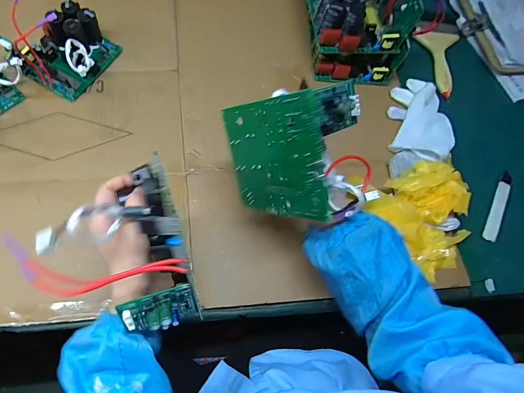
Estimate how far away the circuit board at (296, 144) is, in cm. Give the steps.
Edge pixels: (306, 88), (306, 220)
Real size ≈ 14.3 cm
Size in pixels = 220 - 88 = 132 px
Focal length ≈ 330 px
Distance = focal length * real size / size in pixels = 330 * 14.3 / 132 = 35.8 cm
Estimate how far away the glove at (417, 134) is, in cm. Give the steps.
Edge pixels: (408, 79), (408, 170)
Real size ≈ 14.8 cm
Size in pixels = 170 - 79 = 91 px
Distance = focal length * real size / size in pixels = 330 * 14.8 / 91 = 53.7 cm
